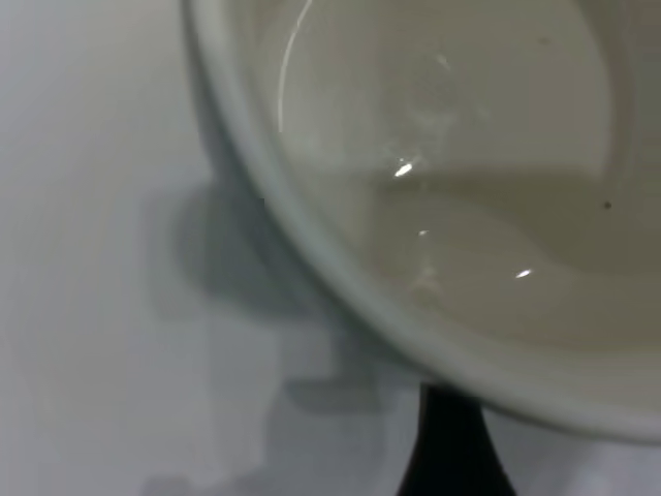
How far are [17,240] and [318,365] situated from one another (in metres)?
0.080

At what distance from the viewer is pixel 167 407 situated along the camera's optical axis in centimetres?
15.8

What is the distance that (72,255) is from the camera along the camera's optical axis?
0.157 metres

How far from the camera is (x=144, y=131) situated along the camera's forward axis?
0.519 ft

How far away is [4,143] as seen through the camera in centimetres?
15.6

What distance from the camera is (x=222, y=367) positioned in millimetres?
156

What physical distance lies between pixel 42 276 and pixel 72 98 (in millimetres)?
44

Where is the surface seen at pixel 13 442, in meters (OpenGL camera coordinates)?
(-0.079, -0.046, -0.156)

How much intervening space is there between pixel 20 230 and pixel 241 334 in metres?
0.060

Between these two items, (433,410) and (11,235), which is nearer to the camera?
(433,410)

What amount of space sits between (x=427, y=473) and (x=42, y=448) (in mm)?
112

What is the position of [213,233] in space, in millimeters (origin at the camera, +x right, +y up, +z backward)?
(-31, 6, -159)

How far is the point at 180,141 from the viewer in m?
0.159

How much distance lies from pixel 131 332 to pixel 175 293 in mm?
14

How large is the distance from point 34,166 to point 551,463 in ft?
0.482

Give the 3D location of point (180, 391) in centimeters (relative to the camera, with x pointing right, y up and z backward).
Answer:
(-3.9, -3.4, -15.8)

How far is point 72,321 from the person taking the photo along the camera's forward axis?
15.7 centimetres

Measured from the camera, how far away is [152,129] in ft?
0.520

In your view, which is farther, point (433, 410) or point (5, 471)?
point (5, 471)

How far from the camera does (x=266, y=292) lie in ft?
0.521
